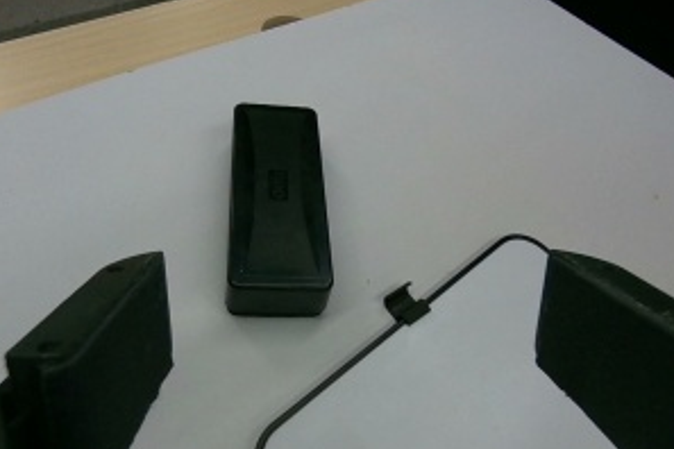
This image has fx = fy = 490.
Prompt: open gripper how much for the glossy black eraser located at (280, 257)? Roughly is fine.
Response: My estimate is 48 mm.

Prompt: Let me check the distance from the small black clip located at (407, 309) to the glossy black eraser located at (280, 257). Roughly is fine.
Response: Around 72 mm.

